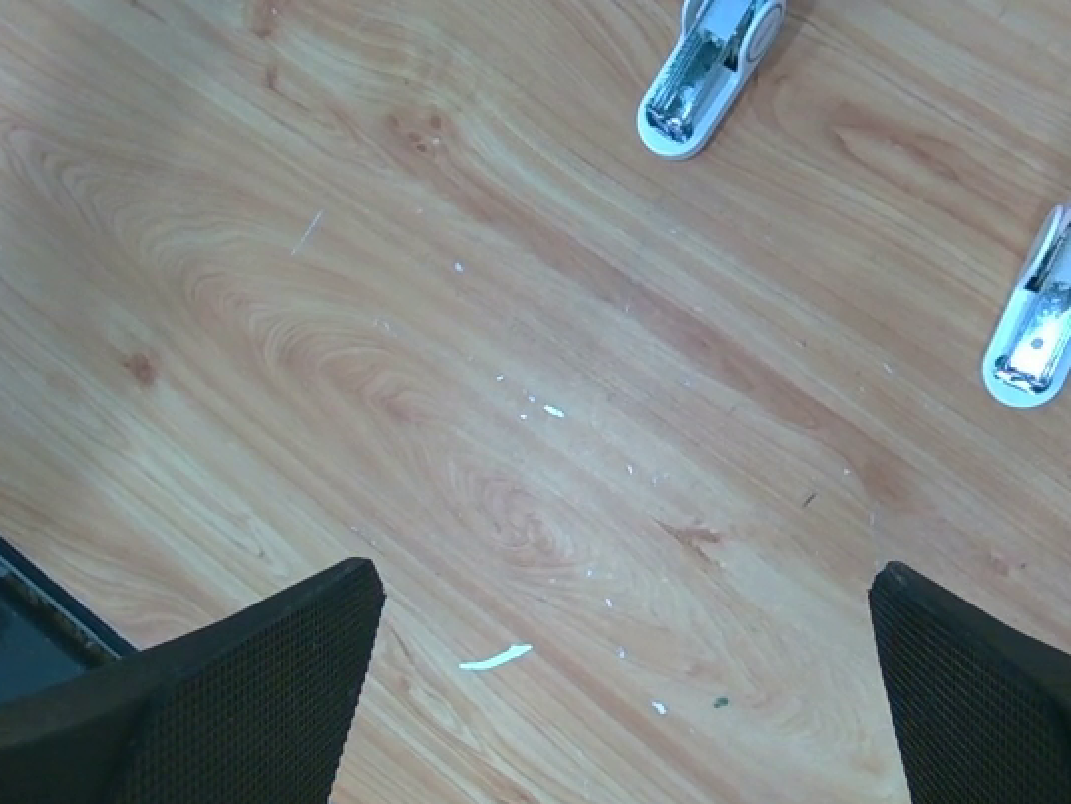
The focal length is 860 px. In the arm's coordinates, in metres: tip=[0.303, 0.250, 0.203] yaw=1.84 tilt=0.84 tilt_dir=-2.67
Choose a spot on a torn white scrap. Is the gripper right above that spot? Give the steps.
Torn white scrap: pixel (519, 649)
Where the gripper would land: (751, 493)
Offset right in the image ≈ -0.096 m
Offset up in the image ≈ -0.067 m
Image right, in the arm's axes = (cos(yaw), sin(yaw)) = (cos(1.84), sin(1.84)) = (-0.266, 0.964)
Image up, in the arm's axes = (-sin(yaw), cos(yaw)) = (-0.964, -0.266)
Move = offset right · image right + offset up · image up = -0.096 · (-0.266, 0.964) + (-0.067) · (-0.964, -0.266) = (0.090, -0.075) m
Target = tip + move = (0.303, 0.250) + (0.090, -0.075) = (0.393, 0.175) m
Distance to move = √(0.090² + (-0.075)²) = 0.117 m
Lined up (within 0.02 m)? 0.117 ≥ 0.02, so no
